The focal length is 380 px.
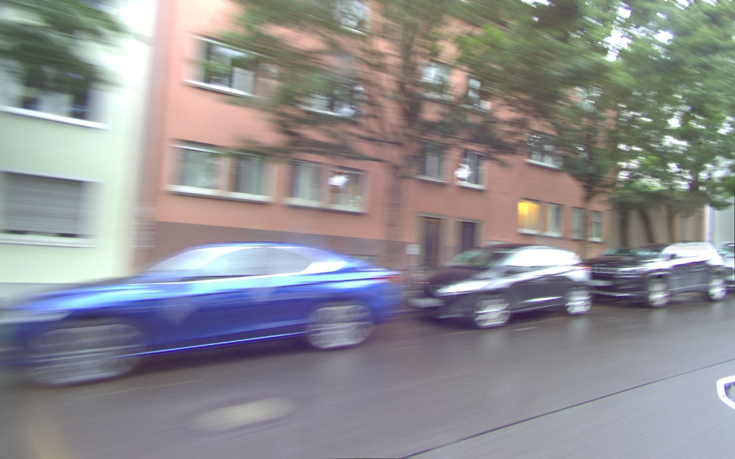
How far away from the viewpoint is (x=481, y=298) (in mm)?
6451

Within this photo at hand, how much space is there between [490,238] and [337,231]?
254 inches

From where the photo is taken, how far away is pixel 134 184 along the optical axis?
973 cm

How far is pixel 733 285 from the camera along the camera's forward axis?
41.6 ft

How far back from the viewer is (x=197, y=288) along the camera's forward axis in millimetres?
4369

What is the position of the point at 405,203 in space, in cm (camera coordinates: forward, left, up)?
(1333, -126, 99)

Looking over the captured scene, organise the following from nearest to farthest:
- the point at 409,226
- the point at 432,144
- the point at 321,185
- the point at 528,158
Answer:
the point at 432,144 → the point at 321,185 → the point at 409,226 → the point at 528,158

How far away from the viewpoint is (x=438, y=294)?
6.68m

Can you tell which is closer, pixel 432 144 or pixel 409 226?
pixel 432 144

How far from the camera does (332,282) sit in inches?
203

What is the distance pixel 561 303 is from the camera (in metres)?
7.69

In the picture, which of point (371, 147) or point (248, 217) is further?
point (371, 147)

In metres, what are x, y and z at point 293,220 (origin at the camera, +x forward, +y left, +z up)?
(11.56, 2.37, 0.36)

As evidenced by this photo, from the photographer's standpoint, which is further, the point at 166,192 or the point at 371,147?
the point at 371,147

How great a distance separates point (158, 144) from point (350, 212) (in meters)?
5.73

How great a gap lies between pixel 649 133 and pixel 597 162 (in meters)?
3.94

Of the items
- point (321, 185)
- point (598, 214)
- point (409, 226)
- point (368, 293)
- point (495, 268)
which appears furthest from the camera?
point (598, 214)

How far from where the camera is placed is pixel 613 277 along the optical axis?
8896 mm

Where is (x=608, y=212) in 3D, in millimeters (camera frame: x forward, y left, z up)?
(18389, -11592, 910)

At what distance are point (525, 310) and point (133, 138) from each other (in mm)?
10336

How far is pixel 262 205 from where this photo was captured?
11.1 m

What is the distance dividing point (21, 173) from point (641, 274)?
14.4 m

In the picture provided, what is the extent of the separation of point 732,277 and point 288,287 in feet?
45.3
